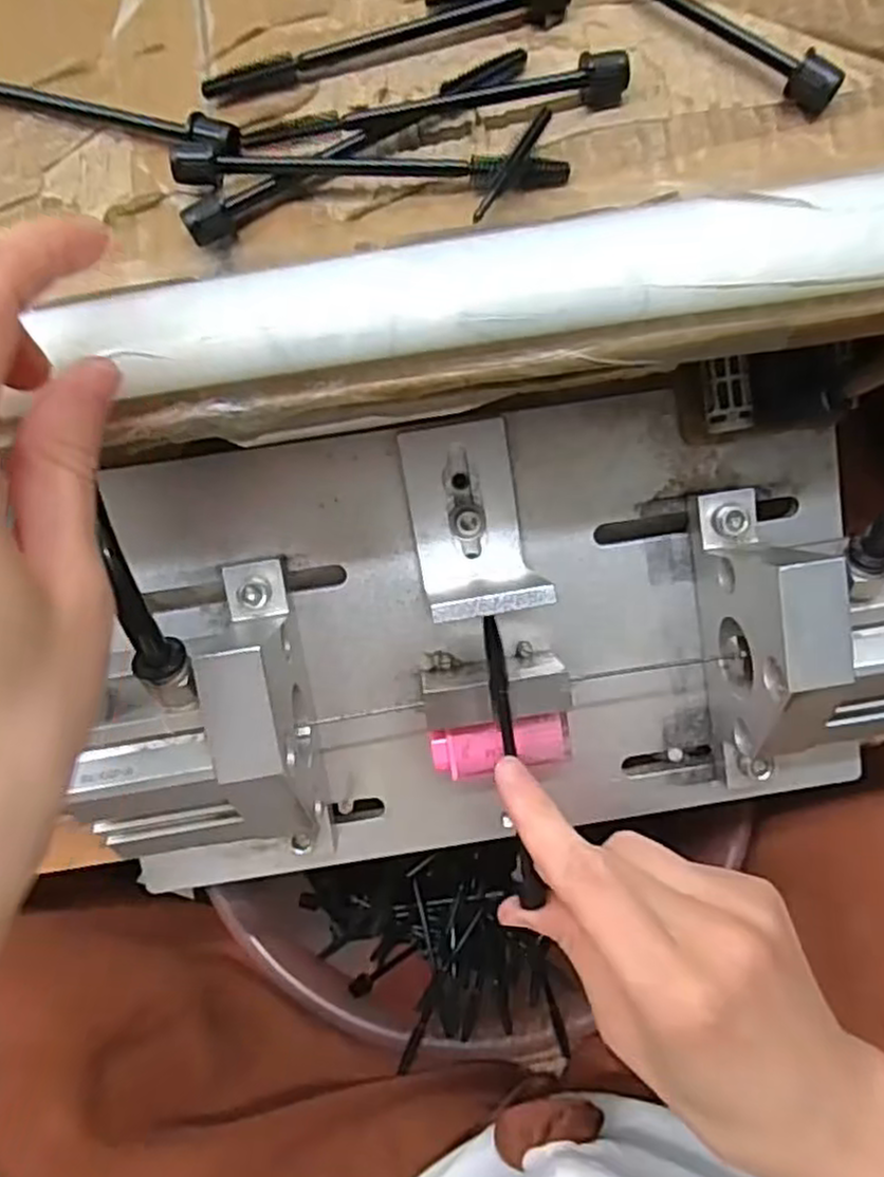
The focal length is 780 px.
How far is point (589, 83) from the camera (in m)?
0.20
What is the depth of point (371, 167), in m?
0.19
